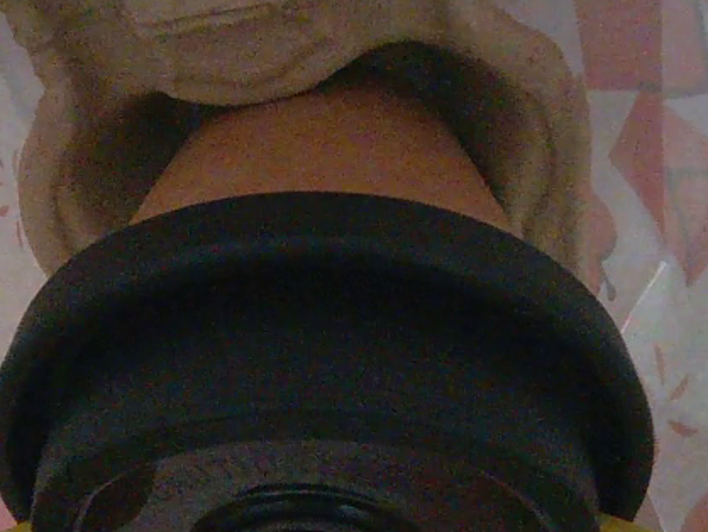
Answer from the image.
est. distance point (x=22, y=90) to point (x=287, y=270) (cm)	10.3
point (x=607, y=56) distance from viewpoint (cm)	14.4
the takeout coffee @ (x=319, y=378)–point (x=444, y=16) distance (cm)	7.1
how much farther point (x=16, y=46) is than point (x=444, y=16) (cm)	2.4
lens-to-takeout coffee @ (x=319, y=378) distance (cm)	6.1
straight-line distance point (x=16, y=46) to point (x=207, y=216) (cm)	9.2
